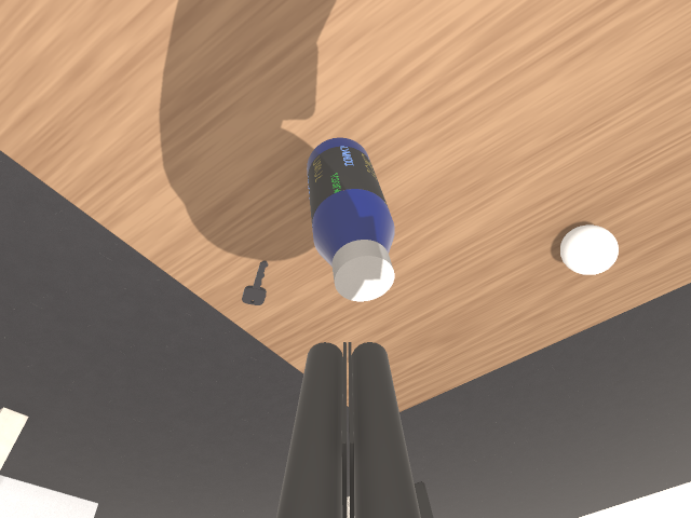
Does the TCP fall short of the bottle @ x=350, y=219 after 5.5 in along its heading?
no

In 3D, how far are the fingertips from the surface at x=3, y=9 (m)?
0.263

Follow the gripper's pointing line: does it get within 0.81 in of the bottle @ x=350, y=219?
no

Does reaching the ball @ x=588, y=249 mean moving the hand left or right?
right

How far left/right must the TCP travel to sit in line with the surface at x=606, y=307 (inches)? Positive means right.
11.0

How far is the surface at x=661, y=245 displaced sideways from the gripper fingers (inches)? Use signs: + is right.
11.8

